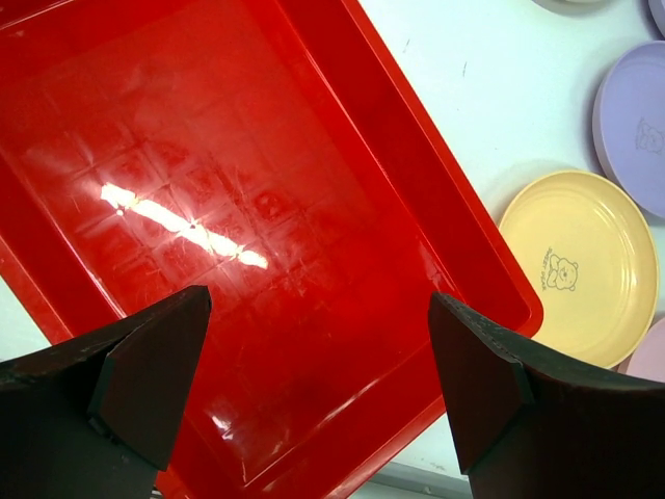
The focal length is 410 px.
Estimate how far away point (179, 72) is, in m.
0.330
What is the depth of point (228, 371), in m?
0.323
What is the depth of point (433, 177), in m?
0.319
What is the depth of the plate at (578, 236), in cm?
40.2
